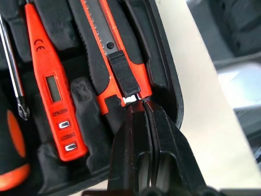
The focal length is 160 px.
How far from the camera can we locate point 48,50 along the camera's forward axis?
0.10 meters

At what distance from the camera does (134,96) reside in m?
0.10

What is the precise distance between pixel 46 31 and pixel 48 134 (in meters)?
0.07

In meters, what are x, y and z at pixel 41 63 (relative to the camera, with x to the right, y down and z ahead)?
(-0.055, -0.022, 0.100)

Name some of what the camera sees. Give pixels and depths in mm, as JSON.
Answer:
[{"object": "slim orange tester screwdriver", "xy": [51, 86], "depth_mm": 100}, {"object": "black-orange utility knife", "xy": [118, 61], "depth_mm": 101}]

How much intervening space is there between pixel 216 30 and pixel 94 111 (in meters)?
0.35

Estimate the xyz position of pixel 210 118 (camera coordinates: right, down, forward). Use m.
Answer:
(0.064, 0.016, 0.129)

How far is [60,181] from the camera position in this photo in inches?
3.70

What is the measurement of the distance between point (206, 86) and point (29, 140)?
0.14 m

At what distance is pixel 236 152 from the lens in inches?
5.05

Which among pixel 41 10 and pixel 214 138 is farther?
pixel 214 138

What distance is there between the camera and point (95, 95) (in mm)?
102

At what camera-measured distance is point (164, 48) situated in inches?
4.01

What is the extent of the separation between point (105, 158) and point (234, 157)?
0.337 ft

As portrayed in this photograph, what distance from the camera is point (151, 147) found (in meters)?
0.06

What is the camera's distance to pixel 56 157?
0.10 meters

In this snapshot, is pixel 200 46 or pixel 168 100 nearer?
pixel 168 100

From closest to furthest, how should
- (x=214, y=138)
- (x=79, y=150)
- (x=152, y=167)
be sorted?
(x=152, y=167), (x=79, y=150), (x=214, y=138)
